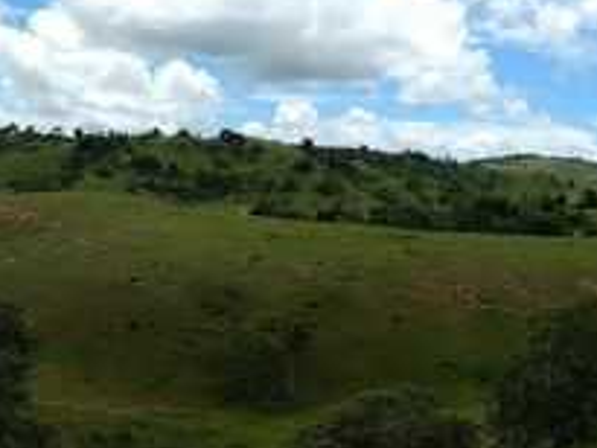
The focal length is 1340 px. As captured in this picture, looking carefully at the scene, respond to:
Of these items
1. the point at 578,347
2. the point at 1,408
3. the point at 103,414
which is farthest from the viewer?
the point at 103,414

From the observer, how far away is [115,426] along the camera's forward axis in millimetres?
68993

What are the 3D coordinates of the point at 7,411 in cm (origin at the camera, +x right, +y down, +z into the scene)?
(-1189, 772, 5370)

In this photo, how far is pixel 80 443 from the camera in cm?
6329

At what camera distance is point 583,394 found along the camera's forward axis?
4179cm

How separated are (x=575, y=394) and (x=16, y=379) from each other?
24.9m

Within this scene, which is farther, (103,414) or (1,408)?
(103,414)

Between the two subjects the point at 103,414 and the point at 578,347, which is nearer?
the point at 578,347

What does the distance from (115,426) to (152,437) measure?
227 cm

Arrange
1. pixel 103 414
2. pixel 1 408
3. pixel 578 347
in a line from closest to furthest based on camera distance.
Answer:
pixel 578 347 → pixel 1 408 → pixel 103 414

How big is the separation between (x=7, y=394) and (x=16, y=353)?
423 cm

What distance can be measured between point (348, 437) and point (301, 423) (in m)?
25.2

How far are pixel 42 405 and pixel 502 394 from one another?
34.7 metres

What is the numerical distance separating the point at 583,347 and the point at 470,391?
133 feet

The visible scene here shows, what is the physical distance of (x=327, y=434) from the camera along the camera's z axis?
2088 inches

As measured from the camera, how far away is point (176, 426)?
72151mm

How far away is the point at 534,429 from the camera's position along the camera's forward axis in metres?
42.3

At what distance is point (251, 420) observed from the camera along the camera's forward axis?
7723cm

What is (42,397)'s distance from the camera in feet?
249

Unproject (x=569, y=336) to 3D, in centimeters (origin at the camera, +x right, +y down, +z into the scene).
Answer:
(818, 344, 4278)

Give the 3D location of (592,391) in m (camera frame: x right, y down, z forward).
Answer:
(8.66, 5.01, 41.79)

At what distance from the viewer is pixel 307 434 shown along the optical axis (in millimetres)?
55287
